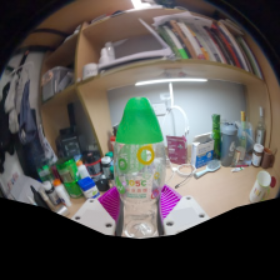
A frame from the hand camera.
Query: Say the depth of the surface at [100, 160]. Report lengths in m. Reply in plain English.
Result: The z-distance from the camera to the surface at [100, 160] is 0.498 metres.
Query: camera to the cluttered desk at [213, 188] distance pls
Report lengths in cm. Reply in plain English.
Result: Measured from the camera, the cluttered desk at [213, 188] is 32.0 centimetres away.
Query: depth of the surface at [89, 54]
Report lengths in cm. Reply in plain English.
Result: From the viewpoint of this photo, the surface at [89, 54] is 37.7 centimetres away.
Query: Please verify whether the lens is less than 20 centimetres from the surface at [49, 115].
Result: No
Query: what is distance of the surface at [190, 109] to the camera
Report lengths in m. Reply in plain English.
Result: The surface at [190, 109] lies at roughly 0.645 metres from the camera.
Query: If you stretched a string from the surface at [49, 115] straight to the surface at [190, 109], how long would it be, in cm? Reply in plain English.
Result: The surface at [49, 115] and the surface at [190, 109] are 93.5 centimetres apart.
